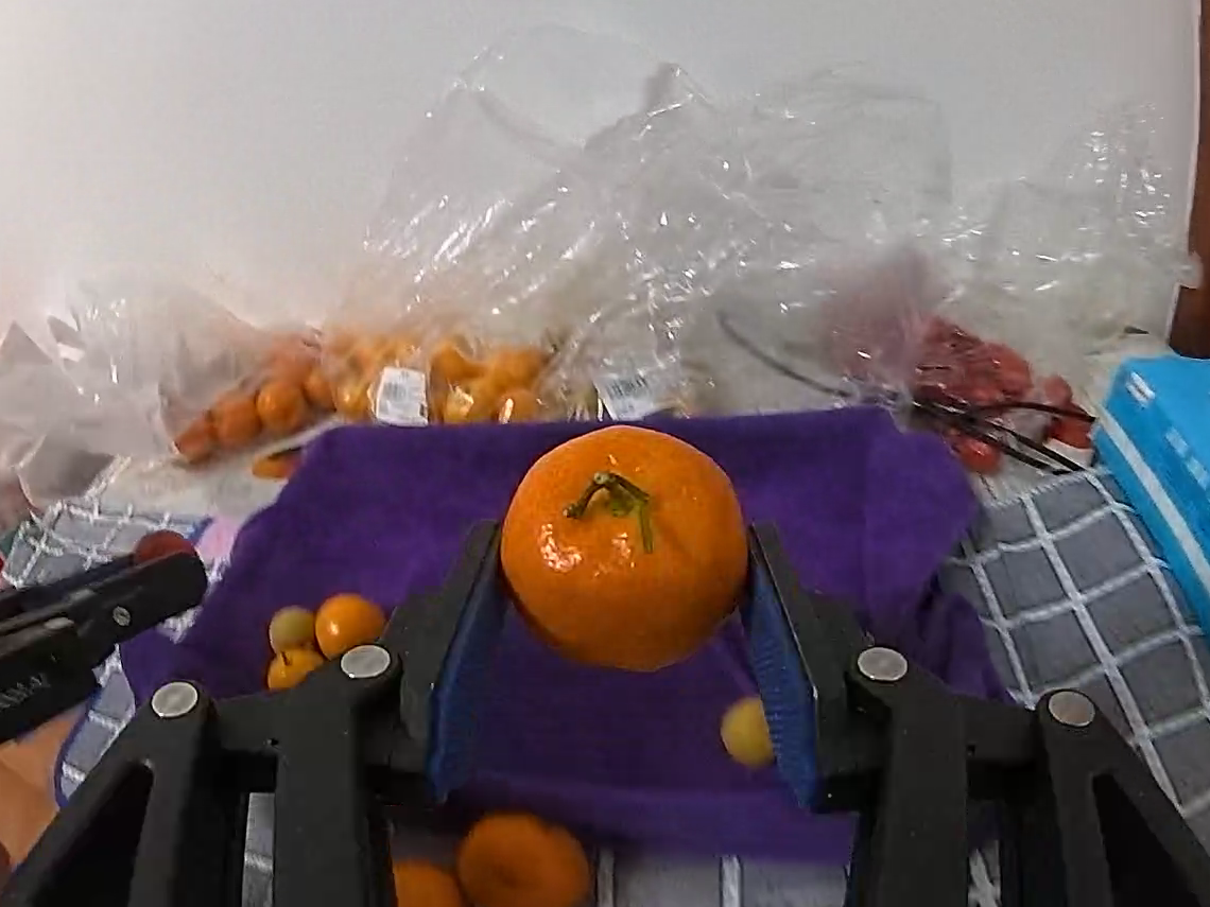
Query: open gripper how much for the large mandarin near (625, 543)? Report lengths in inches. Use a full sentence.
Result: The span of the large mandarin near (625, 543) from edge to edge is 1.6 in.
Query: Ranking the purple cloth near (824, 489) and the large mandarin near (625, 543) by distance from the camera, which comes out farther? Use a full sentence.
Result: Looking at the purple cloth near (824, 489) and the large mandarin near (625, 543), the one further back is the purple cloth.
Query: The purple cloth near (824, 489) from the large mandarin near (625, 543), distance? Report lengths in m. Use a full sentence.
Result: The straight-line distance between the purple cloth near (824, 489) and the large mandarin near (625, 543) is 0.243 m.
